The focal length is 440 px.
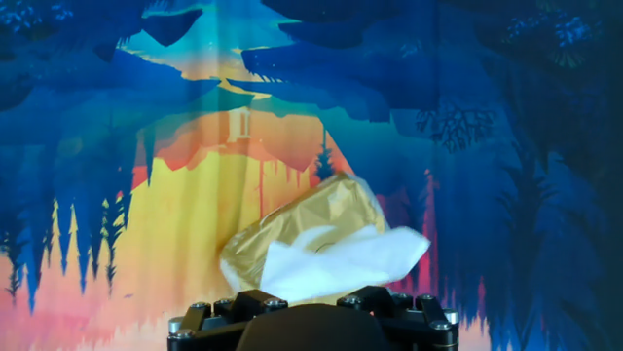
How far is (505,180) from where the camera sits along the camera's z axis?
16.13 inches

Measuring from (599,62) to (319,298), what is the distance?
0.339 metres

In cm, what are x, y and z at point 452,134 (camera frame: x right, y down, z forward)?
(12.6, -4.4, 40.6)

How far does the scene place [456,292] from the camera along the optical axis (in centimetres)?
40.9

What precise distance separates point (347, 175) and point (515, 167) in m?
0.163

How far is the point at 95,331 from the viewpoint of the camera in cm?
39.4

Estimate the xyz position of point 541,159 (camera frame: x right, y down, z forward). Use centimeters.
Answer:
(21.1, -2.1, 41.1)

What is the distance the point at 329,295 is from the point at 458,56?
0.247 metres

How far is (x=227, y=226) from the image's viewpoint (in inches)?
15.52

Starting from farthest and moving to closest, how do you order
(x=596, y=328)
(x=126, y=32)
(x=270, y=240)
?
1. (x=596, y=328)
2. (x=126, y=32)
3. (x=270, y=240)

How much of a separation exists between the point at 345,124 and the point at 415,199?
94mm

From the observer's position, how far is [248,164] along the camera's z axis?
39.6cm

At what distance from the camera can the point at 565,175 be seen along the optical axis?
41.2 cm

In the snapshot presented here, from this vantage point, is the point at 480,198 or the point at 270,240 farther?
the point at 480,198

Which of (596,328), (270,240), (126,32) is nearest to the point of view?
(270,240)

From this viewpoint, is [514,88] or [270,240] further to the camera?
[514,88]

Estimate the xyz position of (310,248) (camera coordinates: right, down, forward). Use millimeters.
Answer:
(-4, 52, 346)

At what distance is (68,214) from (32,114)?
9.2cm

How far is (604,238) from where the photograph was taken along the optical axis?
0.415 m

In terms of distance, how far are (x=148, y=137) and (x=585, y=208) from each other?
0.407 m

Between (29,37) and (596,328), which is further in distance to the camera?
(596,328)

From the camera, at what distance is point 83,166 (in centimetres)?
39.0

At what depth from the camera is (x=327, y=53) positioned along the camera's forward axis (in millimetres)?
399
